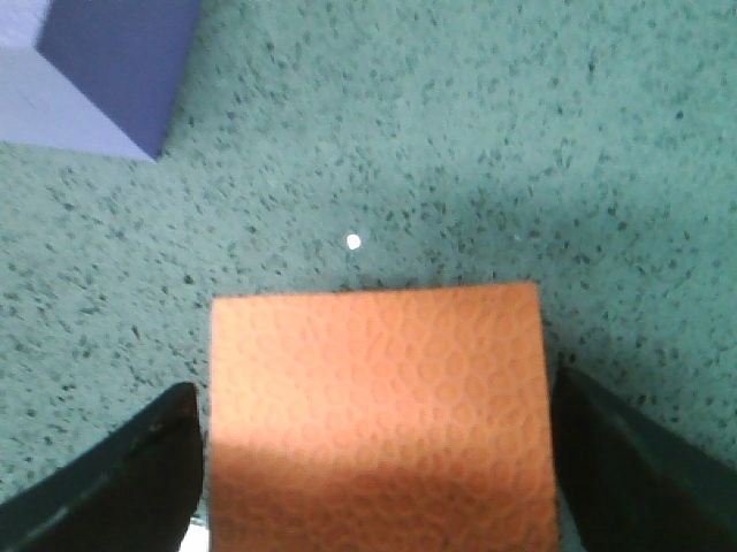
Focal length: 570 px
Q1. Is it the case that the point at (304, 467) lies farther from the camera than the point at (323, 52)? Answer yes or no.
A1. No

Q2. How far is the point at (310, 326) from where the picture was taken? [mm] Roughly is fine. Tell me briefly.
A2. The camera is 102 mm from the point at (310, 326).

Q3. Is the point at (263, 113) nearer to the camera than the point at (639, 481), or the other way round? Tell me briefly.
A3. The point at (639, 481) is in front.

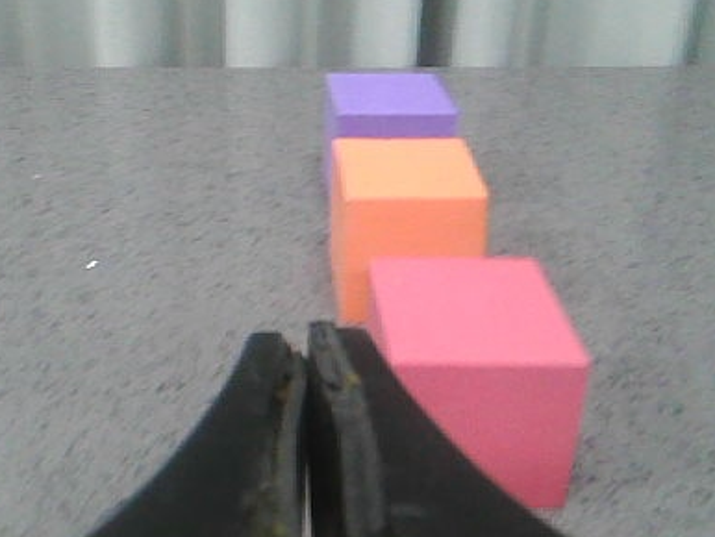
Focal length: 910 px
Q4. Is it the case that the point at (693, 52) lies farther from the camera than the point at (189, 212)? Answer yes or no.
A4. Yes

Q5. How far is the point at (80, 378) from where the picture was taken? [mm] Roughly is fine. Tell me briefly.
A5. The camera is 355 mm from the point at (80, 378).

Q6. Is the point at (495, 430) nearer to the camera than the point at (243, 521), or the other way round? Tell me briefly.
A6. The point at (243, 521) is in front.

